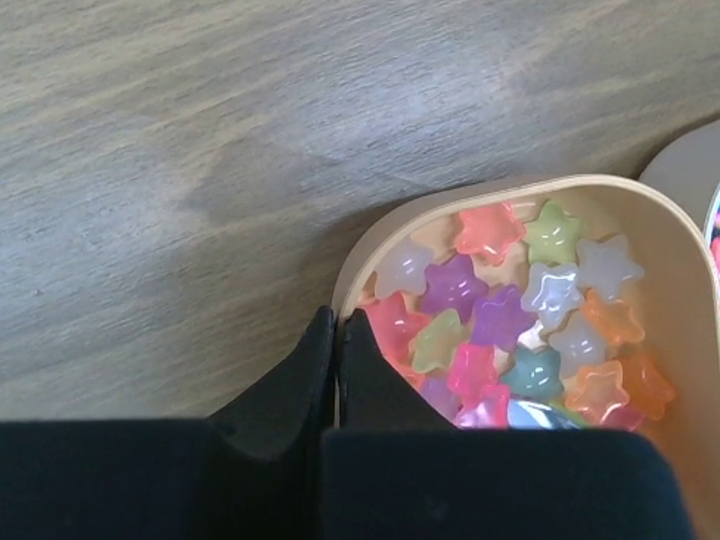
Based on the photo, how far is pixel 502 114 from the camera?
184mm

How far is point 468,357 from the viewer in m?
0.17

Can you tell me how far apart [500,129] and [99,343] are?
0.456ft

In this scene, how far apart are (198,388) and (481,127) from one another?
0.394ft

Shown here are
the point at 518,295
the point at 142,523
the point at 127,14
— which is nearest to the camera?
the point at 142,523

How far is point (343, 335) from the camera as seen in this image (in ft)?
0.42

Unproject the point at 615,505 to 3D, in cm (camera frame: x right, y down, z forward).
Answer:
(1.4, 1.2, 3.1)

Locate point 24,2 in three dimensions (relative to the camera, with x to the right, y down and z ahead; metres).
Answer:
(-0.088, -0.070, 0.149)

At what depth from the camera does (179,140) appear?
16.3cm

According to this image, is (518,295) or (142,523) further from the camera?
(518,295)

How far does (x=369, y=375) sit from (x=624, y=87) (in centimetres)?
15.1

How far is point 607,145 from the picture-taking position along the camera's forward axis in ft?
0.64

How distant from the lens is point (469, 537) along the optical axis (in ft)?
0.10

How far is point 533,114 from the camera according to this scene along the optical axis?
18.6 cm

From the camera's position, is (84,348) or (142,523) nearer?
(142,523)

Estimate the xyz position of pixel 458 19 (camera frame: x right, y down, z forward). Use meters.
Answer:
(0.030, -0.078, 0.176)

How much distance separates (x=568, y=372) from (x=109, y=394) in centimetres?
13.9

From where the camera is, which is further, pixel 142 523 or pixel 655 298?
pixel 655 298

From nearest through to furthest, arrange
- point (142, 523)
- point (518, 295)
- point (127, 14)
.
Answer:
point (142, 523), point (127, 14), point (518, 295)

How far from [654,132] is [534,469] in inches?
7.85

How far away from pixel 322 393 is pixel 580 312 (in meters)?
0.12

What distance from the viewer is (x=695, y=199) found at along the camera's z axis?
0.16 meters

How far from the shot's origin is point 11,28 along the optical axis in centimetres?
14.9
